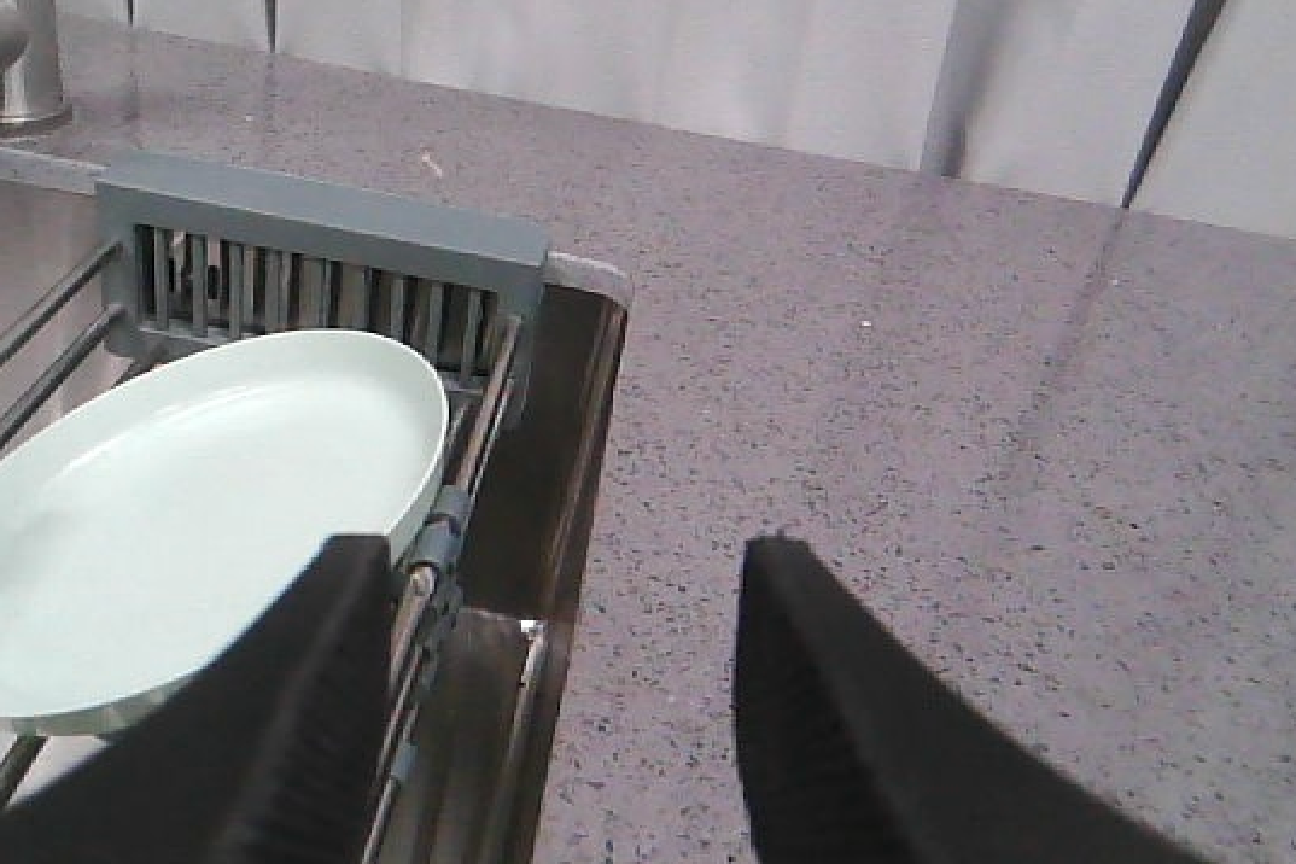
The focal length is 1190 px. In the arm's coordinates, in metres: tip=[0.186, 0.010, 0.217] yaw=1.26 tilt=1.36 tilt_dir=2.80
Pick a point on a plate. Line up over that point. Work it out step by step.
Plate: at (117, 553)
Where the gripper would land: below the picture
Error right in the picture ≈ -0.122 m
Error up in the picture ≈ 0.214 m
Picture right, in the arm's axes = (cos(yaw), sin(yaw)) = (cos(1.26), sin(1.26)) = (0.306, 0.952)
Picture up, in the arm's axes = (-sin(yaw), cos(yaw)) = (-0.952, 0.306)
Move = error right × picture right + error up × picture up = -0.122 × (0.306, 0.952) + 0.214 × (-0.952, 0.306) = (-0.241, -0.051) m
New position = tip + move = (0.186, 0.010) + (-0.241, -0.051) = (-0.055, -0.041) m
Length of the move = √((-0.241)² + (-0.051)²) = 0.246 m
Already lined up (within 0.02 m)? 0.246 ≥ 0.02, so no
